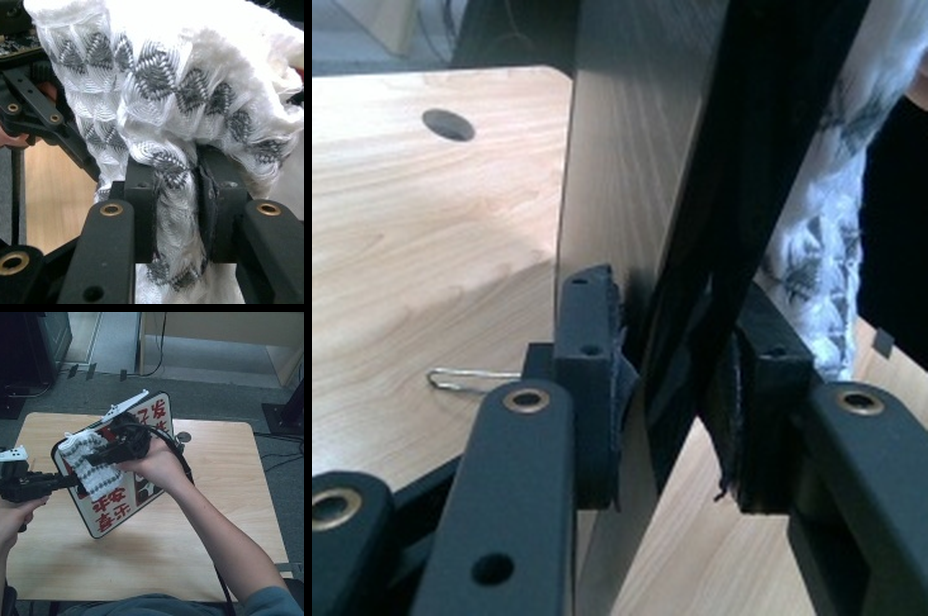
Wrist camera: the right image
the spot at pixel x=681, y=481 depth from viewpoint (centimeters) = 35.5
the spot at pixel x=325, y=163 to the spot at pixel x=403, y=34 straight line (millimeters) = 1737
